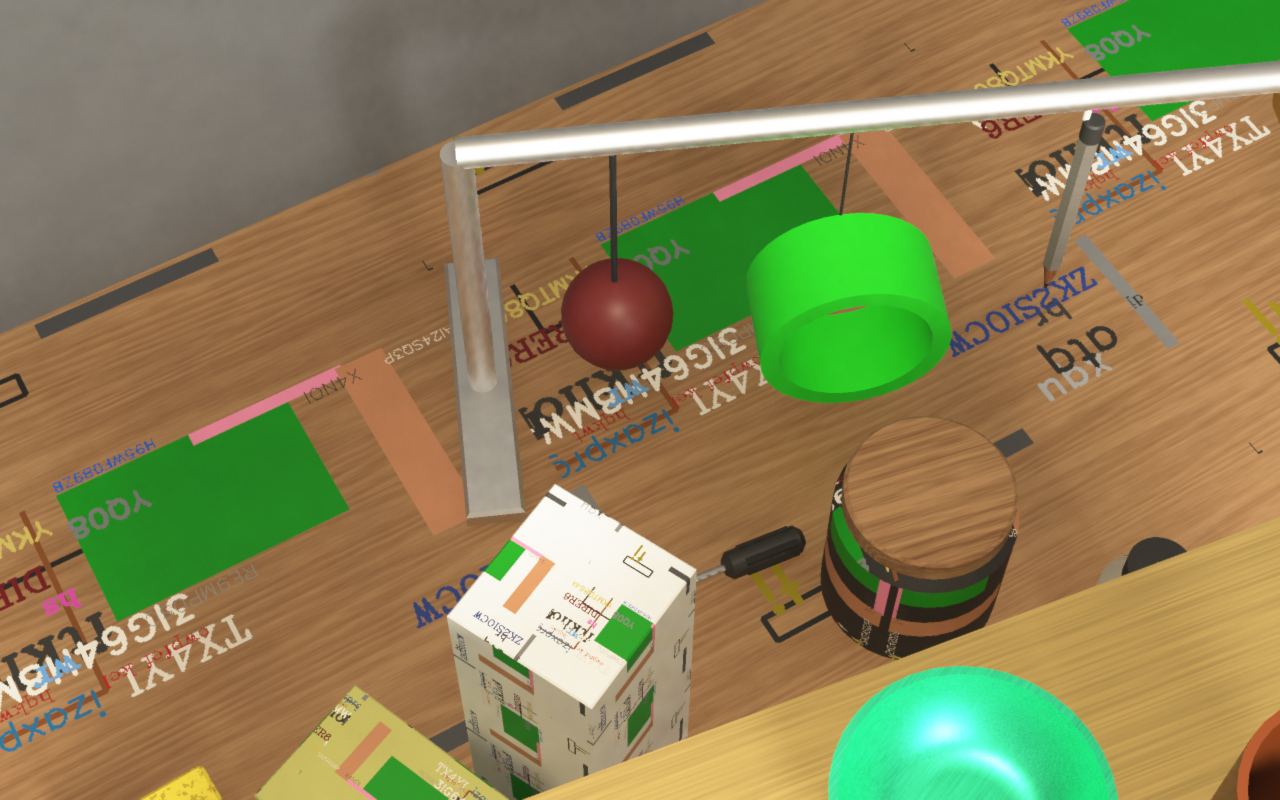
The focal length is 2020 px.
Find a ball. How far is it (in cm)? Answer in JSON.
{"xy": [617, 314], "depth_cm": 99.0}
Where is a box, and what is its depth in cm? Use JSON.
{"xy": [572, 649], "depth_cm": 78.2}
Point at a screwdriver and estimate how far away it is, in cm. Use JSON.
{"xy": [759, 553], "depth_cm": 99.9}
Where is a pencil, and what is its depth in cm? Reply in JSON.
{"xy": [1072, 194], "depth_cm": 97.0}
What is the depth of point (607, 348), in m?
0.997
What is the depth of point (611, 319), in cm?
99.0
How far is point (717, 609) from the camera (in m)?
0.999
